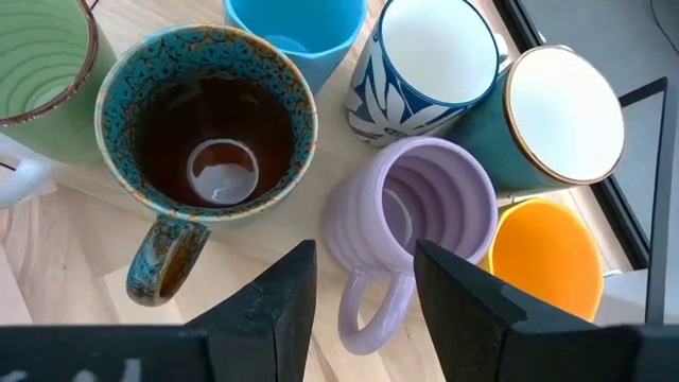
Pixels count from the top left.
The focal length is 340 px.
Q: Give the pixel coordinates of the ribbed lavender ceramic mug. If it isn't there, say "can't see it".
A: (414,213)
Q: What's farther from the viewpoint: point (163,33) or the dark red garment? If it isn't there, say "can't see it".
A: can't see it
